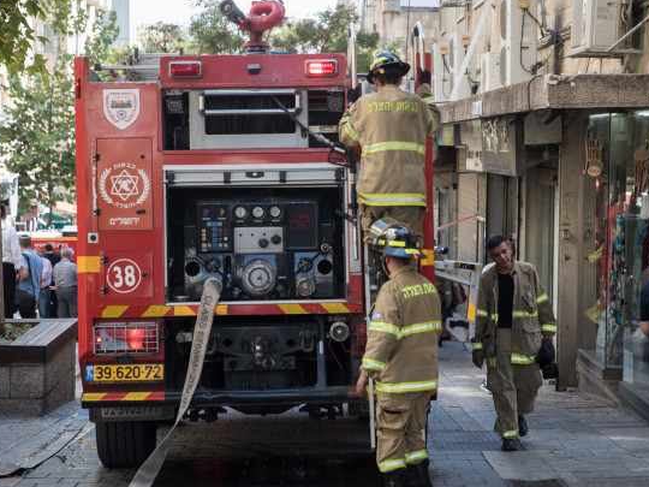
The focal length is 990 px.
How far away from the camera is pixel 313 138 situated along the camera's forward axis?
23.0ft

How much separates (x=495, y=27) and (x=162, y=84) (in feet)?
35.7

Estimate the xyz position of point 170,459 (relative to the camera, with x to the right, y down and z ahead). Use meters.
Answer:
(-1.17, 1.64, 7.55)

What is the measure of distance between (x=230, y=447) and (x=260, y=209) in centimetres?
215

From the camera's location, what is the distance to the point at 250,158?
6754 millimetres

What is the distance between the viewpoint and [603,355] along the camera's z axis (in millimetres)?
10192

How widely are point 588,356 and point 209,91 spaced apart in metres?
5.83

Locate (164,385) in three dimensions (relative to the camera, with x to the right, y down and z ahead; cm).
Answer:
(-109, 96, 676)

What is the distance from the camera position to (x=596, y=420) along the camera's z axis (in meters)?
9.03

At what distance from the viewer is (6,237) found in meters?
12.7

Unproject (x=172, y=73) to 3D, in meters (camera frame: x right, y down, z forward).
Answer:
(-1.03, -1.15, 6.76)

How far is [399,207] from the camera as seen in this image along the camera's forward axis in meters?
6.43

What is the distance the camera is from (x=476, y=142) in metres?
13.2

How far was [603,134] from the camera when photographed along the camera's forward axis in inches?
403

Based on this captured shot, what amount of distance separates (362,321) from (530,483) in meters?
1.57

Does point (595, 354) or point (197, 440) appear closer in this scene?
point (197, 440)

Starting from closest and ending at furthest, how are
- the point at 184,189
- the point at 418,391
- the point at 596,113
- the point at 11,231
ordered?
1. the point at 418,391
2. the point at 184,189
3. the point at 596,113
4. the point at 11,231

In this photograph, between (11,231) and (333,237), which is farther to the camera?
(11,231)

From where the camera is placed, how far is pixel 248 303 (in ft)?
22.1

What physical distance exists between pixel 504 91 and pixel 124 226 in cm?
474

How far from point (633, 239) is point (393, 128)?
164 inches

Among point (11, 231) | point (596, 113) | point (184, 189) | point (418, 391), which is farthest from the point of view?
point (11, 231)

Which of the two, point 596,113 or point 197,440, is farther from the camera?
point 596,113
